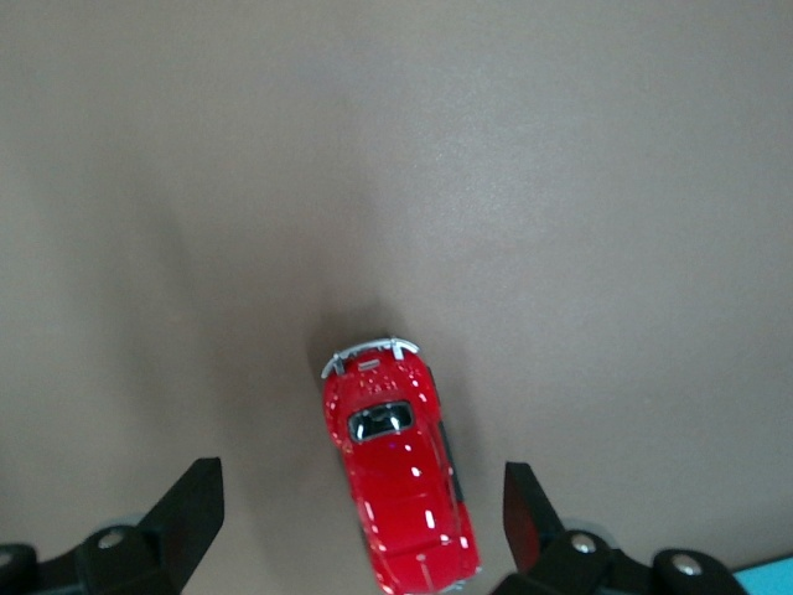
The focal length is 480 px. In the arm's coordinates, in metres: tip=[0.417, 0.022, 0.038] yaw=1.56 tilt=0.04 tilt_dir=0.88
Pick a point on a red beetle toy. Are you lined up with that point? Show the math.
Red beetle toy: pixel (397, 477)
Where the gripper would land: (368, 458)
Gap right in the picture ≈ 0.010 m
Gap up in the picture ≈ -0.007 m
Picture right, in the arm's axes = (cos(yaw), sin(yaw)) = (cos(1.56), sin(1.56)) = (0.011, 1.000)
Picture up, in the arm's axes = (-sin(yaw), cos(yaw)) = (-1.000, 0.011)
Move = gap right · picture right + gap up · picture up = 0.010 · (0.011, 1.000) + (-0.007) · (-1.000, 0.011) = (0.007, 0.010) m
New position = tip + move = (0.417, 0.022) + (0.007, 0.010) = (0.424, 0.032) m
Distance to move = √(0.007² + 0.010²) = 0.012 m
Lined up (within 0.02 m)? 0.012 < 0.02, so yes
